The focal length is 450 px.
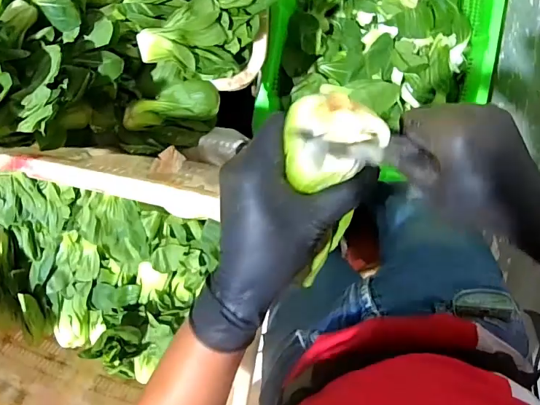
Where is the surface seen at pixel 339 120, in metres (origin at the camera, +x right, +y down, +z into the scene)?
(0.038, -0.045, 0.241)

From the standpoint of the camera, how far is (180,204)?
0.481 meters

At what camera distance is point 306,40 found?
3.232 feet

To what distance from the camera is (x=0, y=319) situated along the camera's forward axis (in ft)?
2.706

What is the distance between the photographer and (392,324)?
36.9 cm

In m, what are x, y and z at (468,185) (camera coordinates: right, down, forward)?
(0.120, -0.012, 0.253)

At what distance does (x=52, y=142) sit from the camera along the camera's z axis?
0.671 metres

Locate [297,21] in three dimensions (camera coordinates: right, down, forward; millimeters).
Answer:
(56, -414, 963)

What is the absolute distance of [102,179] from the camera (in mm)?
496

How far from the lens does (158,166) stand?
51.5 centimetres

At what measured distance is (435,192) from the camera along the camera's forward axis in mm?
267

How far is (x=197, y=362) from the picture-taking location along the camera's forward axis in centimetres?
28.8
